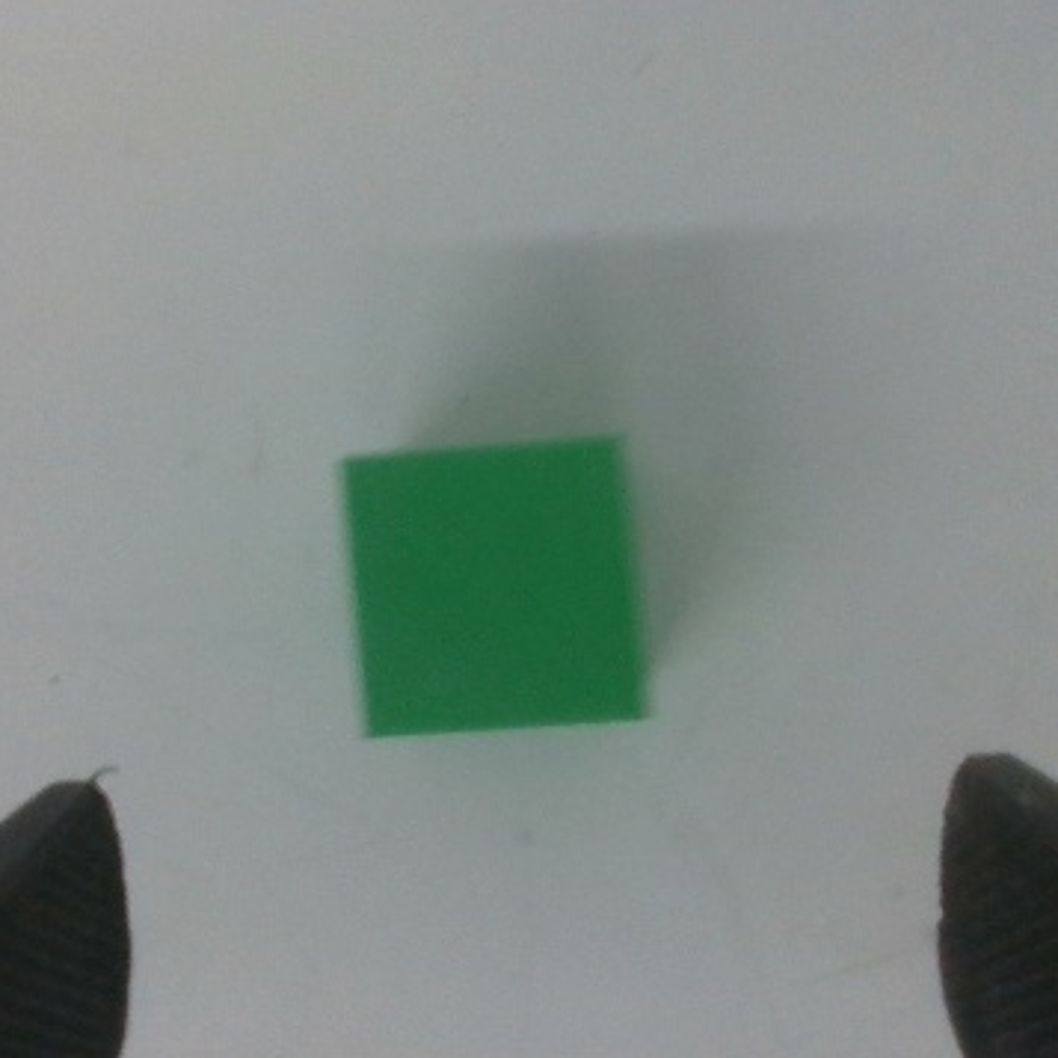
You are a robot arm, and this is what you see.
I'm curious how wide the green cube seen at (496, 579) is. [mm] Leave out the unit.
48
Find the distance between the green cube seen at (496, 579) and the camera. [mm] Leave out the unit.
223
